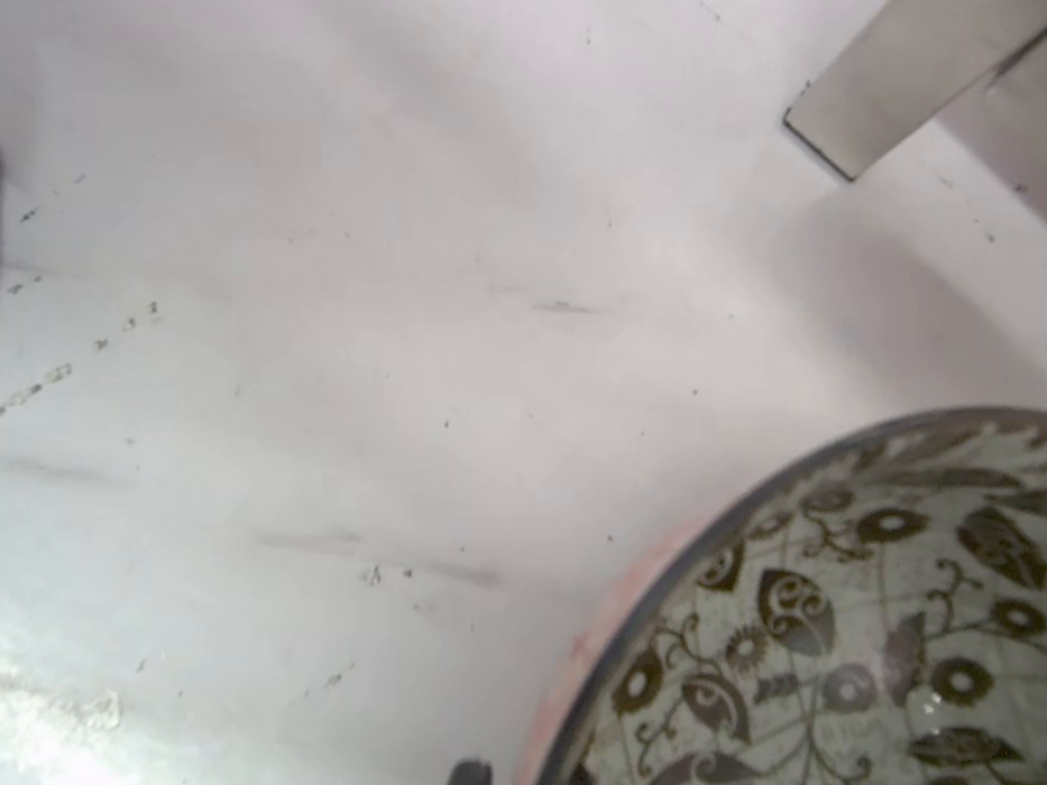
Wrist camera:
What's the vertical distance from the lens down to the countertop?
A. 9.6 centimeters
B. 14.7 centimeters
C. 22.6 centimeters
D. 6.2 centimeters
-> B
